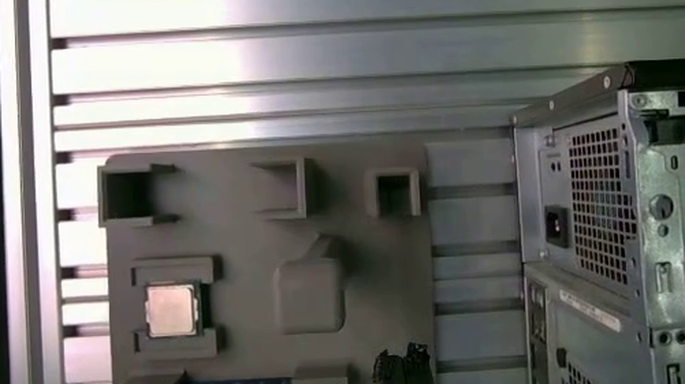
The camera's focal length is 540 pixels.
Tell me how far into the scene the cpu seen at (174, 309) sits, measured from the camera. 35.1 cm
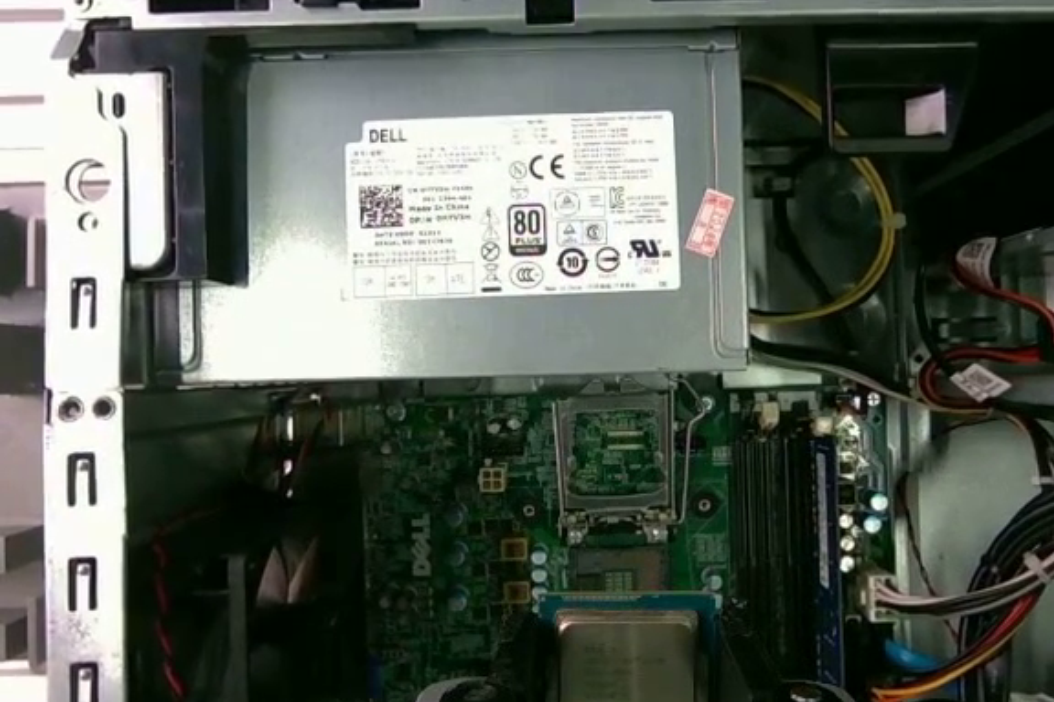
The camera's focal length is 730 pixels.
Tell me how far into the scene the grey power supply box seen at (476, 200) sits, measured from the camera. 17.0 cm
